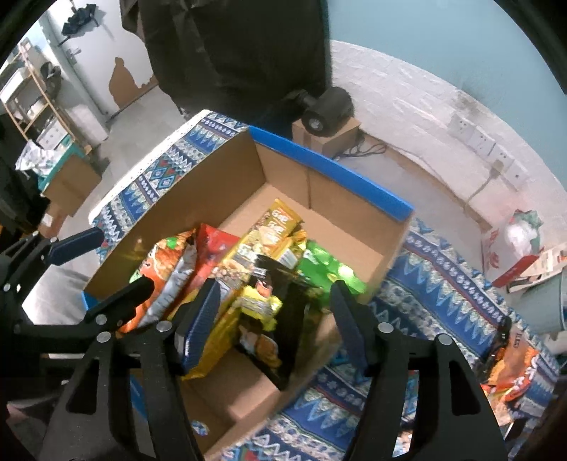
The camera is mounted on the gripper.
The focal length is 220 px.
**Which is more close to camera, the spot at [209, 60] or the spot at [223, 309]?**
the spot at [223, 309]

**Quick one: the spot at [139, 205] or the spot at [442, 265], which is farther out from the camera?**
the spot at [139, 205]

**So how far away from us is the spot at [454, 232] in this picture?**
60.2 cm

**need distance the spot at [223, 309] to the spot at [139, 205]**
30.8 cm

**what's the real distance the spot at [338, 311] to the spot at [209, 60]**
60.5 cm

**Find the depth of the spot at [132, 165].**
108.7 cm

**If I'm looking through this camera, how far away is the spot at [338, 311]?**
9.4 cm

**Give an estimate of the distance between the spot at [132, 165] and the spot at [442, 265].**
145.7 cm

